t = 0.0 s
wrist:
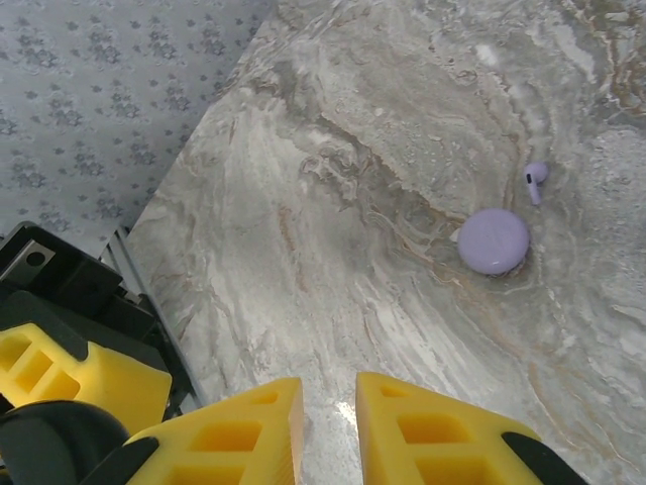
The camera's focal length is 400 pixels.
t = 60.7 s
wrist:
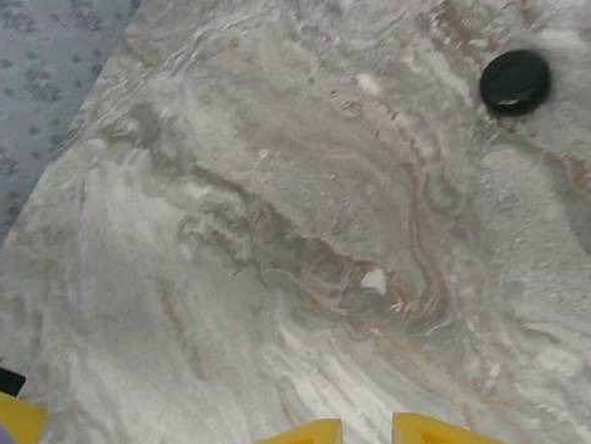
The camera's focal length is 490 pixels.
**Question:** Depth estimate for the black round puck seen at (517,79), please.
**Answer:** That's 33.3 centimetres.

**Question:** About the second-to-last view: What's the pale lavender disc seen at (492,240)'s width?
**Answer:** That'd be about 4.9 centimetres.

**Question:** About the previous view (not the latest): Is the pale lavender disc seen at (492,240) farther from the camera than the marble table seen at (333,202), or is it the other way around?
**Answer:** The marble table is further.

